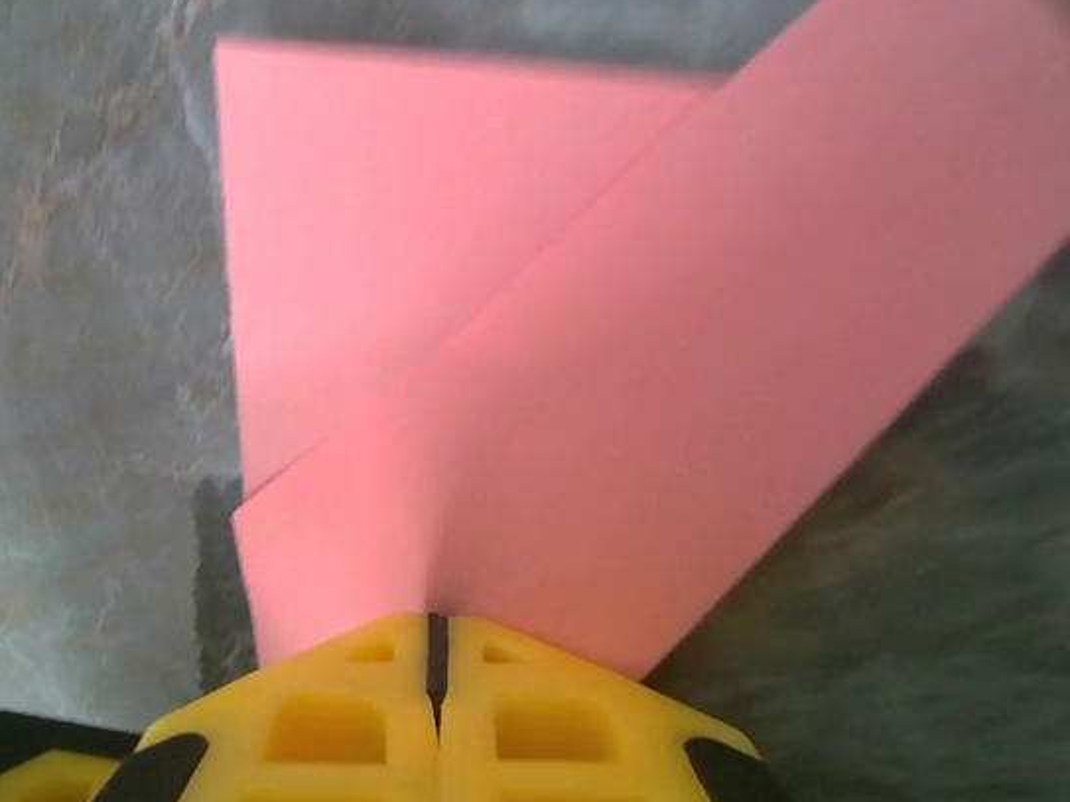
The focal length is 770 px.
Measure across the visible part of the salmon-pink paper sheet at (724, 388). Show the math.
Real size ≈ 3.1 cm
Endpoints: (569, 220), (819, 491)
Apparent size = √((819 − 569)² + (491 − 220)²) = 369 px
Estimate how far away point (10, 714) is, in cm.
13.0
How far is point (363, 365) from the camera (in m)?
0.092
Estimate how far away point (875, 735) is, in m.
0.063
